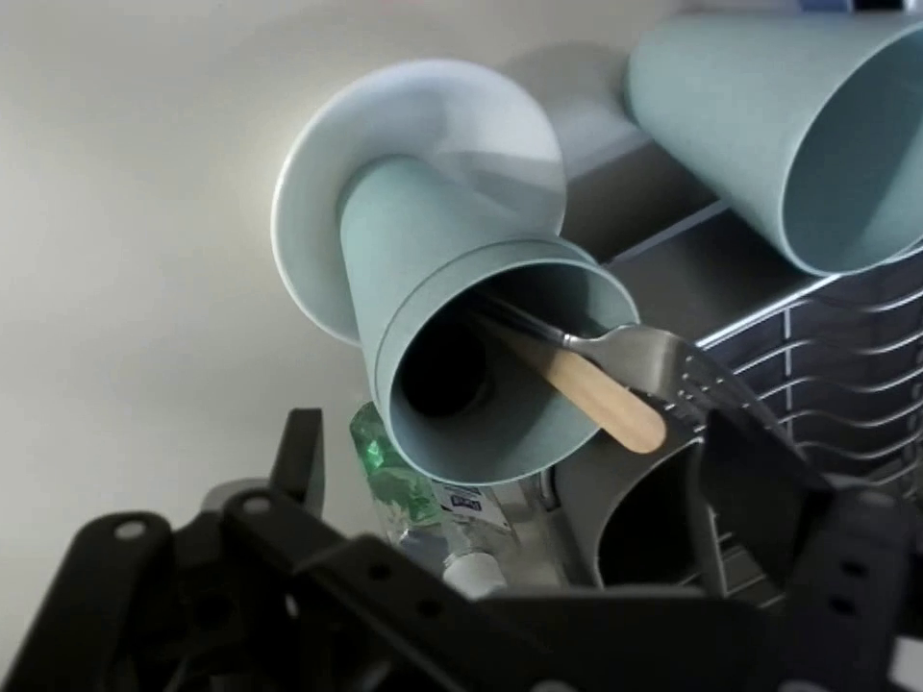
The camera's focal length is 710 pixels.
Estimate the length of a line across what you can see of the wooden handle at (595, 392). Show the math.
True size ≈ 5.8 cm
Edges: (521, 333), (661, 445)
Size in pixels = √((661 − 521)² + (445 − 333)²) = 179 px
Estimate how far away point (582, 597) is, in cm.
9.6
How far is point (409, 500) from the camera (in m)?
0.341
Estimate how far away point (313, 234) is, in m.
0.321
